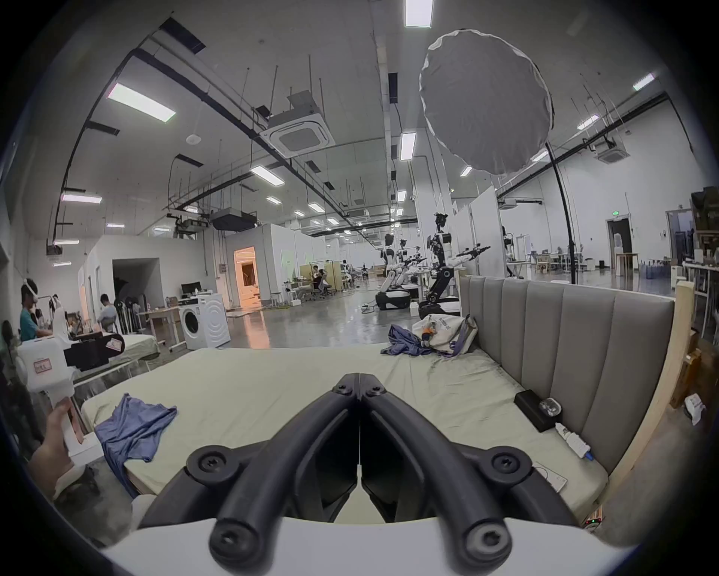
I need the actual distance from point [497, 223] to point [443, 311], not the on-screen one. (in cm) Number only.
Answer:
133.0
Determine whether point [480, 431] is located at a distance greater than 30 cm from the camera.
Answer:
yes
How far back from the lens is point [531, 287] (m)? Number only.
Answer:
0.509
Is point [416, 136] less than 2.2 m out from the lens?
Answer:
no
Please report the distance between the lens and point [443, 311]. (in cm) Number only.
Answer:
251.6
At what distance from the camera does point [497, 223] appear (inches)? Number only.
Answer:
88.8
